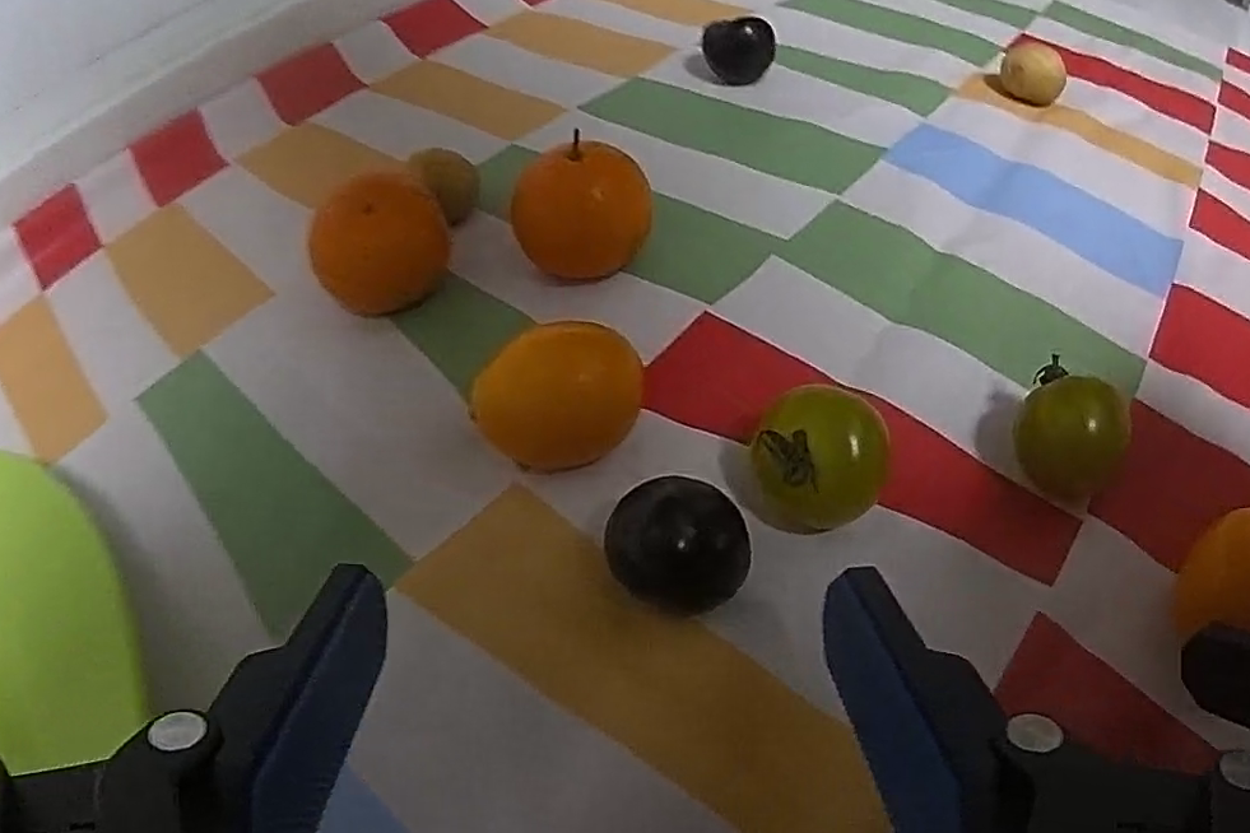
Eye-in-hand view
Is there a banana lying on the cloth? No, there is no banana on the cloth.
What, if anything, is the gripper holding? The gripper isn't holding anything; its jaws are open and empty.
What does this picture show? A gripper's two jaws reach over a colourful patterned cloth scattered with round orange, green, dark and pale yellowish fruits or vegetables.
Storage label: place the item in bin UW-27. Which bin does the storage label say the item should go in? Bin UW-27
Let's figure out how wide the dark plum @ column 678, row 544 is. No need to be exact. 1 inch
